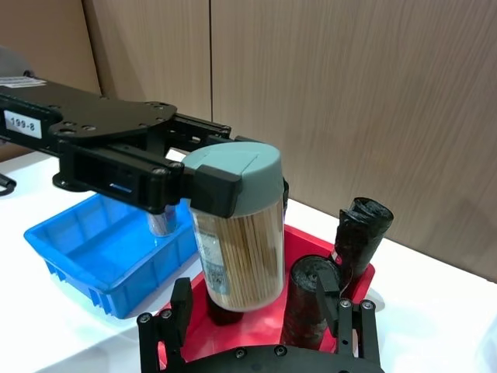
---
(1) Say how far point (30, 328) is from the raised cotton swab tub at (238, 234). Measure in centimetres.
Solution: 38.8
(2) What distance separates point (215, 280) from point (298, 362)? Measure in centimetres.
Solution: 6.6
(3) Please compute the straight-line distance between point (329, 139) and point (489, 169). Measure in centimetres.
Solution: 23.3
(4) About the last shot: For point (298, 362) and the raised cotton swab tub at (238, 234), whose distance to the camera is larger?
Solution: raised cotton swab tub at (238, 234)
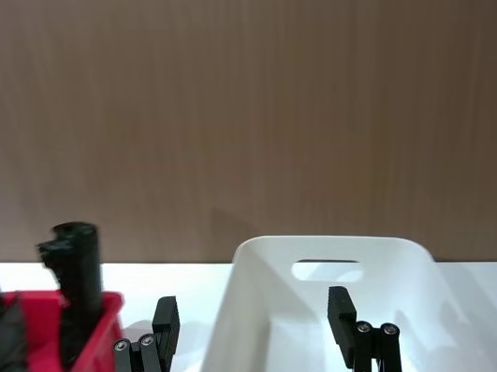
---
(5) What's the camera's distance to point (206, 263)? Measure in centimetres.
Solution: 58.4
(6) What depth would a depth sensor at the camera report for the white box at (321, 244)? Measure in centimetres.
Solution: 40.9
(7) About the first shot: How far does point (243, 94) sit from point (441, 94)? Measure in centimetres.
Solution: 33.8
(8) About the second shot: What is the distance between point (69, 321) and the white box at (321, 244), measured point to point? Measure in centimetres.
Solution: 27.5
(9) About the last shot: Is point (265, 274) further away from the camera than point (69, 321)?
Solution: yes
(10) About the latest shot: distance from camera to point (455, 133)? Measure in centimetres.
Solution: 46.7
